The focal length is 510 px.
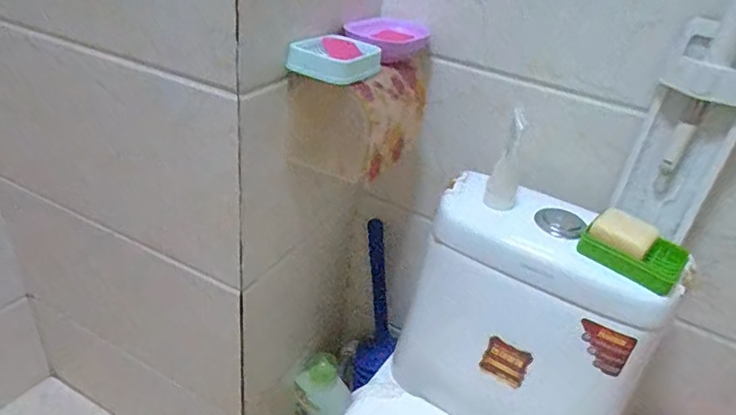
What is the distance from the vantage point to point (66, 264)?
3.465 ft

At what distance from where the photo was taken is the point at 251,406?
0.972 metres

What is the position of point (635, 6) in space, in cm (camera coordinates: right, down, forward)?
(36.8, -27.6, 70.2)

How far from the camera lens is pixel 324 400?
1006 millimetres

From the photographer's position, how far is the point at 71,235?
1.038 m

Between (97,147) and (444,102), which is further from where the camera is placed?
(97,147)

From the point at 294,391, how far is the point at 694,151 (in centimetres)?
83.2

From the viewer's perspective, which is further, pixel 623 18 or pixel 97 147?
pixel 97 147

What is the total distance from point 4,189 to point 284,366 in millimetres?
619

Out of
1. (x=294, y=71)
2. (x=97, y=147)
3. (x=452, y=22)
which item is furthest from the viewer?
(x=97, y=147)

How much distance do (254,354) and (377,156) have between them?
48.4 cm

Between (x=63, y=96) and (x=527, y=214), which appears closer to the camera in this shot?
(x=527, y=214)

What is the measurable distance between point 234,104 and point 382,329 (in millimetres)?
688

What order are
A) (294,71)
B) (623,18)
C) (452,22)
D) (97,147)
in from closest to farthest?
(294,71) < (623,18) < (452,22) < (97,147)

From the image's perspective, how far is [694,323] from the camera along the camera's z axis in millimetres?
798

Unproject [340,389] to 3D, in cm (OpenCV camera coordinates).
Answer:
(-5.5, 36.2, 101.4)

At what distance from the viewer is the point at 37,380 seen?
1157mm

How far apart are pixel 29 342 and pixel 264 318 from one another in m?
0.581

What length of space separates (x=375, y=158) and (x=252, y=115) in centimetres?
17.2

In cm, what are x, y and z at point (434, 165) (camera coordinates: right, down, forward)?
(12.4, -7.9, 94.4)

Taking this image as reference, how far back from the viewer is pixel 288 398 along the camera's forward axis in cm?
104.6

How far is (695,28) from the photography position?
2.078ft

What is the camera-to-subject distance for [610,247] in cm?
62.9
